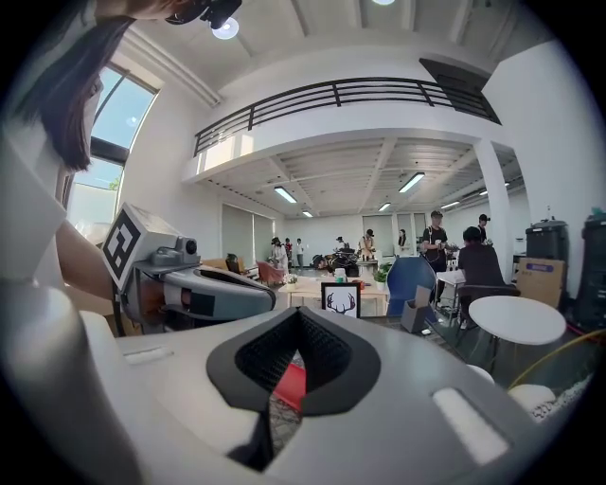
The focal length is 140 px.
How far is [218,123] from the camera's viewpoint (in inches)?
89.22

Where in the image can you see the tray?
[292,385]

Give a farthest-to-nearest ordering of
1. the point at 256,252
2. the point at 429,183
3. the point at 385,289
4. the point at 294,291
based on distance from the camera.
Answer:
the point at 256,252, the point at 429,183, the point at 294,291, the point at 385,289

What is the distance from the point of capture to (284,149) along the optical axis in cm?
180.5

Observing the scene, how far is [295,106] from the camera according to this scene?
181.9 cm

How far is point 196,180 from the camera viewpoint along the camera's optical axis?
7.778ft

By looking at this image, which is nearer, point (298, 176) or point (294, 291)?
point (294, 291)

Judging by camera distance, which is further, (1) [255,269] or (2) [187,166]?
(1) [255,269]

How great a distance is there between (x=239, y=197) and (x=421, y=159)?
15.397 ft

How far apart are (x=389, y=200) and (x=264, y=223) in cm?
432.8

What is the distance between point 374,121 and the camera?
4.392 ft

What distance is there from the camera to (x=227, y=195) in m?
3.628

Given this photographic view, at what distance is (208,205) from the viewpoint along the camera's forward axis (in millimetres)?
3065

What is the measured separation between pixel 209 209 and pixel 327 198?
3384mm

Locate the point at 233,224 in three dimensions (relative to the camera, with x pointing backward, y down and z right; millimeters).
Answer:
(-3934, -450, -2007)

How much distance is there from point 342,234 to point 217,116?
183.89 inches

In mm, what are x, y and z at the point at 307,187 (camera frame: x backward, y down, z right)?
(-3778, -1432, 139)

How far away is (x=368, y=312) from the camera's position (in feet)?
6.940
